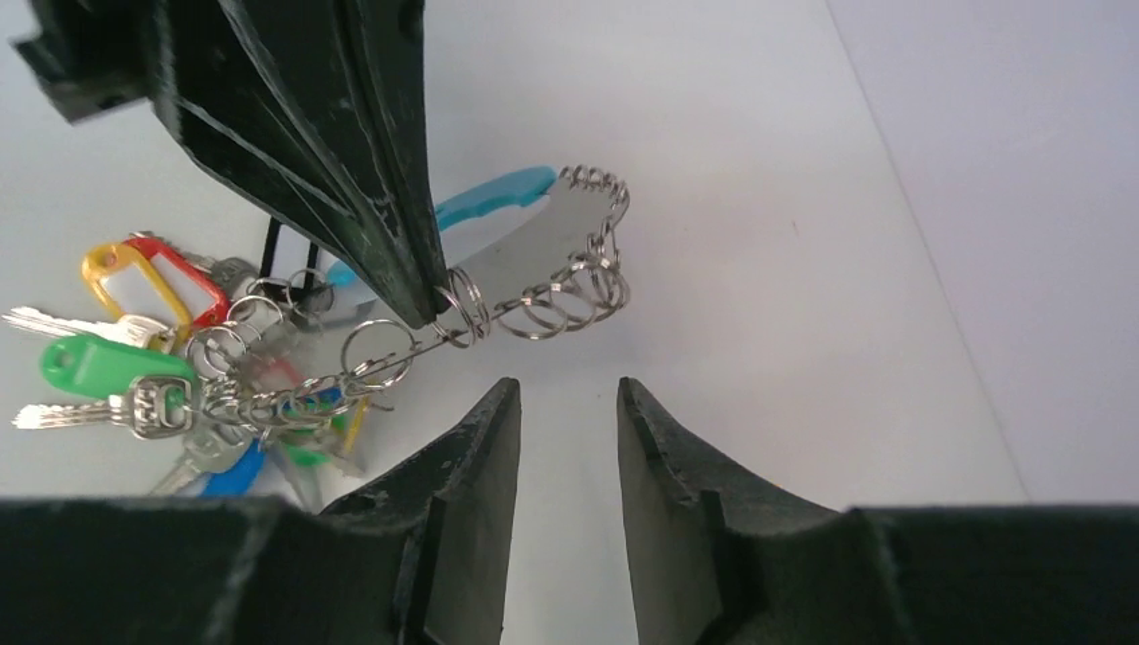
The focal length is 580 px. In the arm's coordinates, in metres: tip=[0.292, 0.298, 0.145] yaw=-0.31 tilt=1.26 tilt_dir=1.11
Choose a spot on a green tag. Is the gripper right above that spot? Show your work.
Green tag: at (93, 366)
Going straight down, the gripper lands at: (434, 449)
Gap right in the picture ≈ -0.132 m
Gap up in the picture ≈ 0.022 m
Picture right, in the arm's axes = (cos(yaw), sin(yaw)) = (cos(-0.31), sin(-0.31)) = (0.952, -0.305)
Picture up, in the arm's axes = (-sin(yaw), cos(yaw)) = (0.305, 0.952)
Move = gap right · picture right + gap up · picture up = -0.132 · (0.952, -0.305) + 0.022 · (0.305, 0.952) = (-0.119, 0.061) m
Target = tip + move = (0.292, 0.298) + (-0.119, 0.061) = (0.173, 0.359) m
Distance to move = √((-0.119)² + 0.061²) = 0.134 m
Lined up (within 0.02 m)? 0.134 ≥ 0.02, so no
